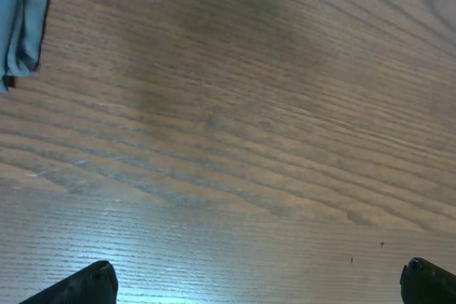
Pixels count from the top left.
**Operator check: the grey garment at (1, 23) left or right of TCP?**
Left.

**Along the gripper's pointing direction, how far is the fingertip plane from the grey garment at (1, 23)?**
14.4 cm.

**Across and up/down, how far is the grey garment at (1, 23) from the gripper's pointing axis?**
Left 16.6 cm; up 7.1 cm.

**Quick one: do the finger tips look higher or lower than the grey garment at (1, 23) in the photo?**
Lower.

